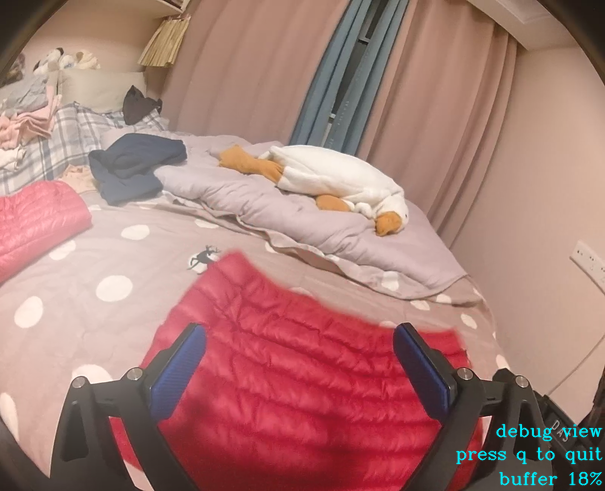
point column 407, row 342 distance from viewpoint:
9.6 centimeters
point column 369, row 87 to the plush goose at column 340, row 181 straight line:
82.5 centimeters
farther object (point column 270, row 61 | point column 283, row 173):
Point column 270, row 61
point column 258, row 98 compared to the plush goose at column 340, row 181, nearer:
The plush goose at column 340, row 181
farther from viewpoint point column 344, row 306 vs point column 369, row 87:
Point column 369, row 87
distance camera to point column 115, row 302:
27.8 centimeters
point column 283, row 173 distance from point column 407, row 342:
72.5 centimeters
